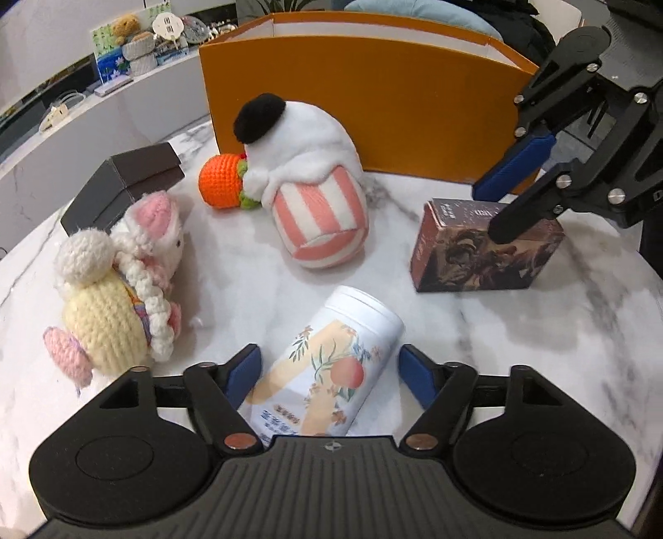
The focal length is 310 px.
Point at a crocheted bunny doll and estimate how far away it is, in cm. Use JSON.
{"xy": [116, 290], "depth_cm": 11.5}
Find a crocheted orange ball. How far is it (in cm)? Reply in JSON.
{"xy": [220, 183], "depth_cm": 20.1}
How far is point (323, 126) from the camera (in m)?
0.157
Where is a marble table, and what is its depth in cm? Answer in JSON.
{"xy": [518, 332], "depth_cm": 16.7}
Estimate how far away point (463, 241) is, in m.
0.146
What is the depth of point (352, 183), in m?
0.162
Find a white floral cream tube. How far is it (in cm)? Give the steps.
Location: (332, 357)
Edges: (290, 345), (362, 404)
Apparent size = sqrt((362 - 290)^2 + (404 - 345)^2) = 93 px
Physical size ≈ 4.4 cm
Depth = focal length * physical size / apparent size = 310 * 4.4 / 93 = 14.7 cm
